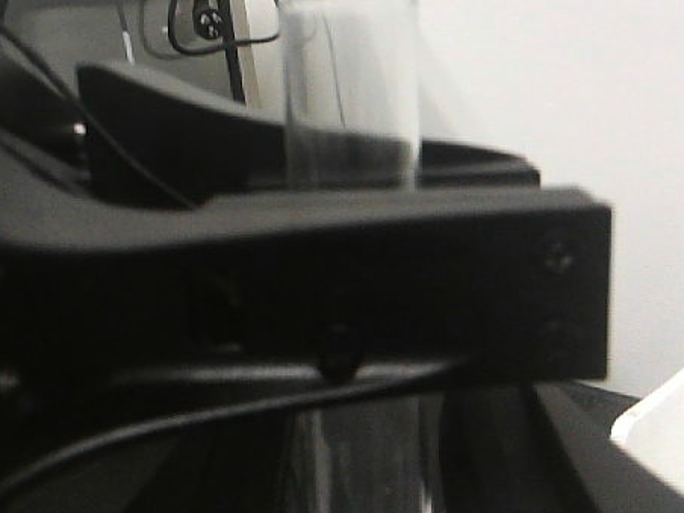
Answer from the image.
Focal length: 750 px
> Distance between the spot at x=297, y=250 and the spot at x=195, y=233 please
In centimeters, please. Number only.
1.0
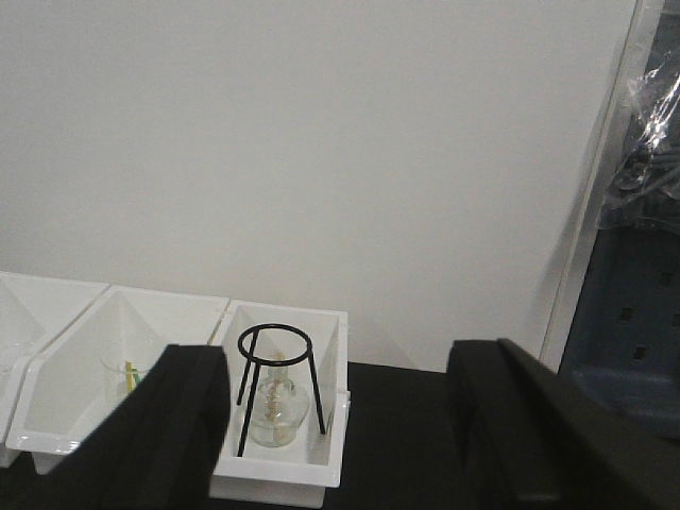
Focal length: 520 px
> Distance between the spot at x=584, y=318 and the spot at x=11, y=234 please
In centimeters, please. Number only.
80.2
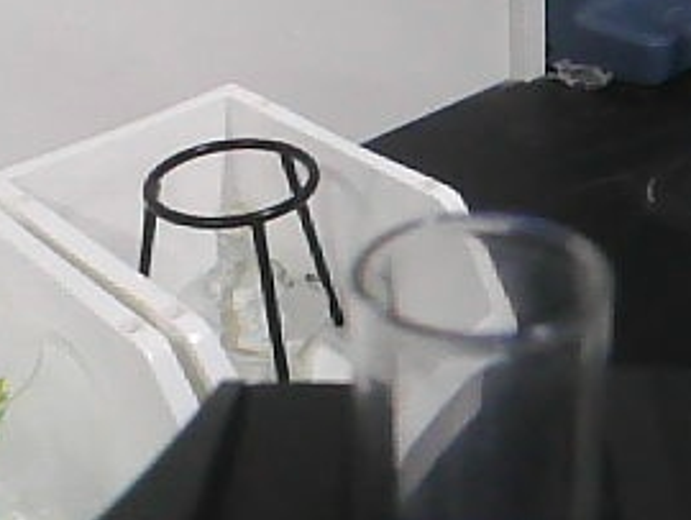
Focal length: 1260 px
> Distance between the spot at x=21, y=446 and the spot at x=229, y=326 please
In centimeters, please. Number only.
10.2
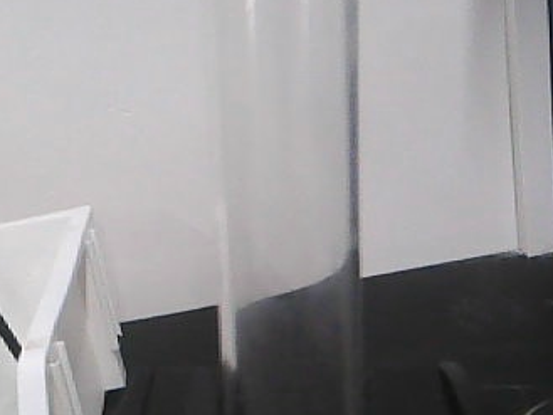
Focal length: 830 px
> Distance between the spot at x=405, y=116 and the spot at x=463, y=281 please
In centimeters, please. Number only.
12.3
